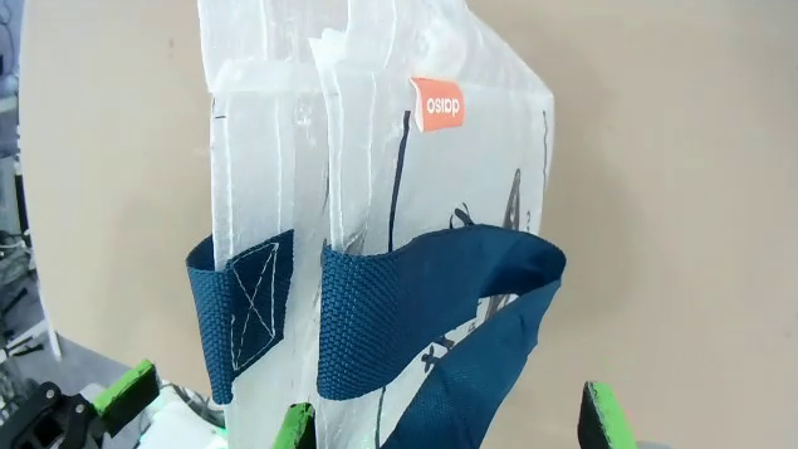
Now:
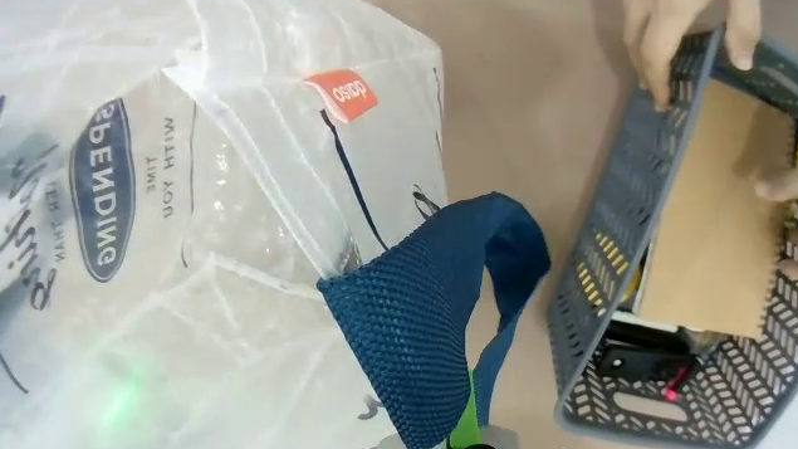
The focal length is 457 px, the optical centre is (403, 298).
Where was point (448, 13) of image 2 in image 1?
[576, 84]
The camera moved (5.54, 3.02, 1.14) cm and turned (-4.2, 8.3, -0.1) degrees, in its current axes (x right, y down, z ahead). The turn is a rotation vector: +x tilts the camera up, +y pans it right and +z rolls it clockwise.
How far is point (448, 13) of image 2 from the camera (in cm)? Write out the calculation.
Same point in image 1: (576, 84)
Lens distortion: too large to triangulate
Estimated depth ≈ 30.3 cm
